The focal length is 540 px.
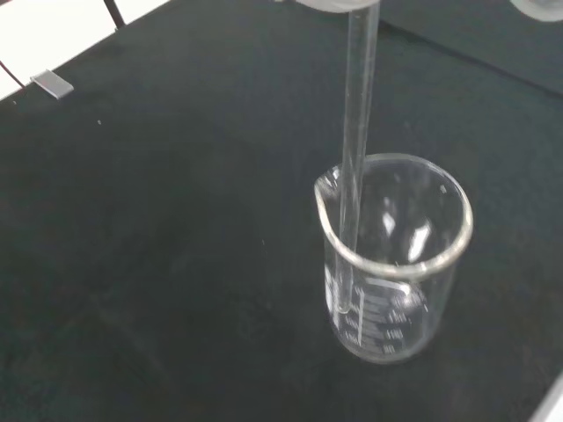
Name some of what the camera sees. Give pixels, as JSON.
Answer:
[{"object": "glass rod", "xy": [354, 159]}]

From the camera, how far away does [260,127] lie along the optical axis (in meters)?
0.430

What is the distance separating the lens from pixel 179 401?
0.295 meters

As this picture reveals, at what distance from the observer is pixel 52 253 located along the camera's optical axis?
0.367 meters

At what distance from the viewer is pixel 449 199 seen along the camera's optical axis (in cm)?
25.1

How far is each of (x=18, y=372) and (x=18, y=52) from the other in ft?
3.608

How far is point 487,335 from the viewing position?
304 mm

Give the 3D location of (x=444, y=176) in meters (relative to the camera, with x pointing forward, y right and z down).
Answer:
(0.252, 0.075, -0.017)

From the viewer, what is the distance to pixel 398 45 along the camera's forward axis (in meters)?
0.482

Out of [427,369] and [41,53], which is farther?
[41,53]

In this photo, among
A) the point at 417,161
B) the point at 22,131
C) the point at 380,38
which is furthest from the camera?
the point at 380,38

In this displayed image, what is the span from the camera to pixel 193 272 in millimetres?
347

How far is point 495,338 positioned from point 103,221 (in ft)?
0.871

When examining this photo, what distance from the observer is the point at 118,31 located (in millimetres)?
538

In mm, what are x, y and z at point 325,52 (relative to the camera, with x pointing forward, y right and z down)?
(485, 37, -144)

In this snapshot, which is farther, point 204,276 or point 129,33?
point 129,33

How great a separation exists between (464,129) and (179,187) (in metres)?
0.218

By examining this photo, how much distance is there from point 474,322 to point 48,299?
0.855 feet
